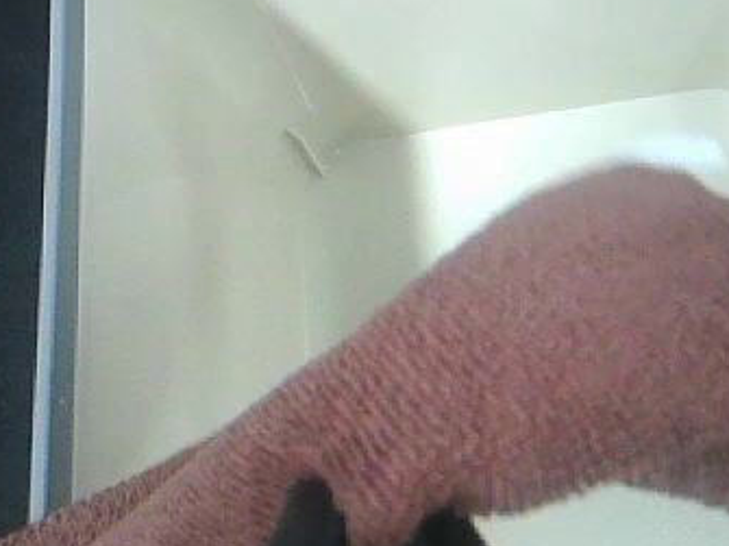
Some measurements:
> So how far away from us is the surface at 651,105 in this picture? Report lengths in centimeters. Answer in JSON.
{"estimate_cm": 47.5}
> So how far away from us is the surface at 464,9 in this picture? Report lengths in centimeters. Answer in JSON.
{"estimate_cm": 41.2}
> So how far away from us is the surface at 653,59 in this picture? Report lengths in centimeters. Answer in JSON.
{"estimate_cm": 45.0}
